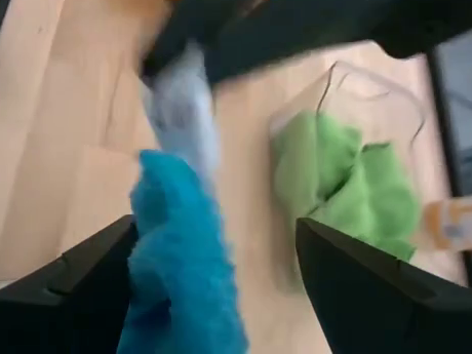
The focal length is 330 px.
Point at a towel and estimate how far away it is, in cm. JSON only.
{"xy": [342, 184], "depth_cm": 36.2}
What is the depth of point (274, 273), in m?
0.373
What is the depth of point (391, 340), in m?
0.064
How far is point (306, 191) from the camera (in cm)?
35.3
